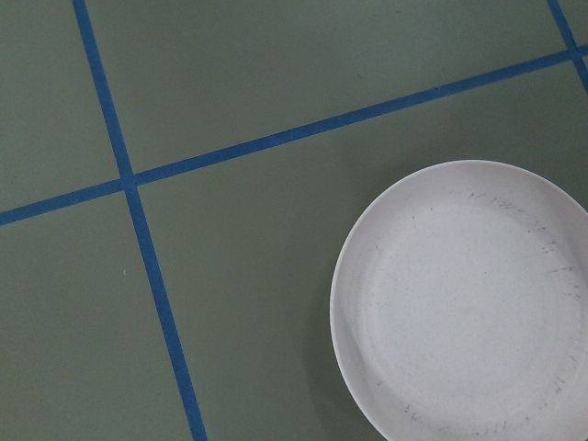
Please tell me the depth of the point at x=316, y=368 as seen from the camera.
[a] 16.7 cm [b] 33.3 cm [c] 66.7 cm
b

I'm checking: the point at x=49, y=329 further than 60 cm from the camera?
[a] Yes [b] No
b

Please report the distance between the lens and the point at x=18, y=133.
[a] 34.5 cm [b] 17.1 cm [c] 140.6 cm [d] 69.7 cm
a

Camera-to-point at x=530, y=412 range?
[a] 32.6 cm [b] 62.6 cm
a

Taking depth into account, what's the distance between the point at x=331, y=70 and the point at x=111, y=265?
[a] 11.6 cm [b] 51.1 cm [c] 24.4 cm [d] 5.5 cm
c

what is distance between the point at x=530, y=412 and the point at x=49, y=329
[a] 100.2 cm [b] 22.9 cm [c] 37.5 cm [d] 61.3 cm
c

